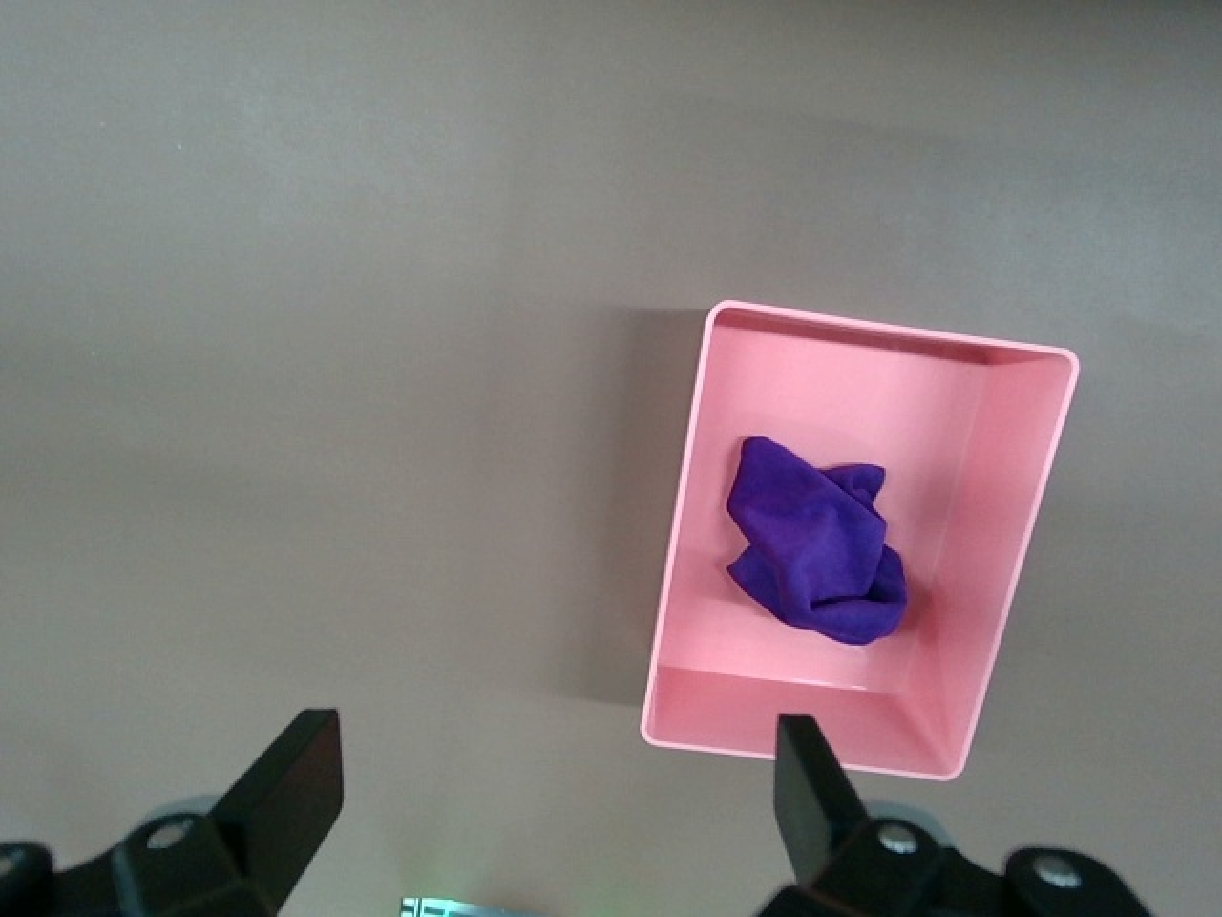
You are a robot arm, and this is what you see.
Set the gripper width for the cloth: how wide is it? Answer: approx. 141 mm
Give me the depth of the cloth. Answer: approx. 561 mm
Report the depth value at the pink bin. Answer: approx. 505 mm
